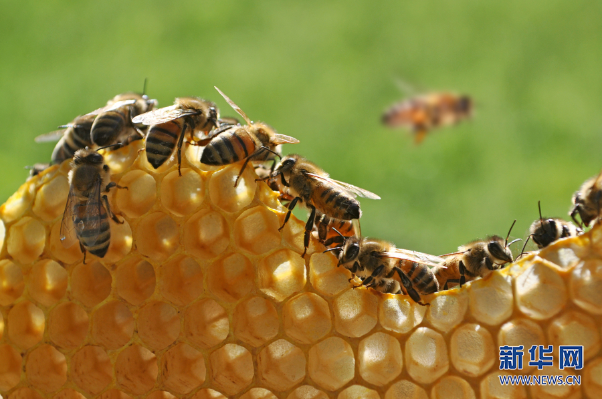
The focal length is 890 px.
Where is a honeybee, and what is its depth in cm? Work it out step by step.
Location: (317, 192)
Edges: (274, 171), (361, 214)
Size in pixels = sqrt((361 - 274)**2 + (214 - 171)**2) = 97 px
Real size ~ 1.1 cm
Distance = focal length * real size / size in pixels = 890 * 1.1 / 97 = 10.1 cm
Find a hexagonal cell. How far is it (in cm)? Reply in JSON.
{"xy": [540, 291], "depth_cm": 8.9}
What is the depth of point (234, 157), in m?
0.094
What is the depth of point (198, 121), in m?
0.103
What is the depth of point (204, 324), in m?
0.097
